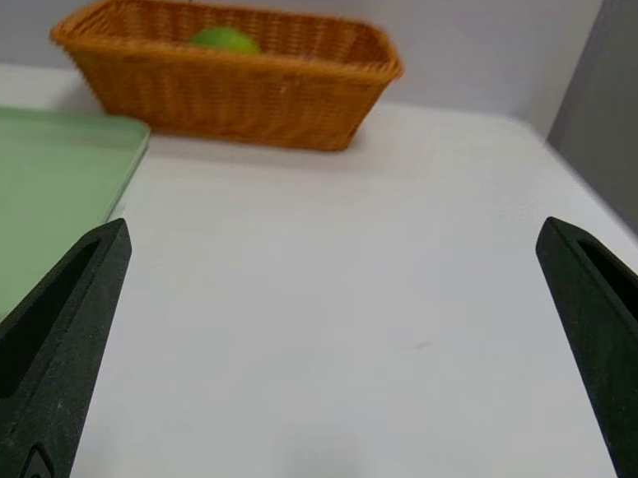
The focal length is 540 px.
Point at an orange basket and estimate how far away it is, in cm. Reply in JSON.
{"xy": [291, 95], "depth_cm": 44.2}
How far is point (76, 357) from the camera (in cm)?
8.9
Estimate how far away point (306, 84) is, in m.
0.432
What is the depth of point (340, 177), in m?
0.452
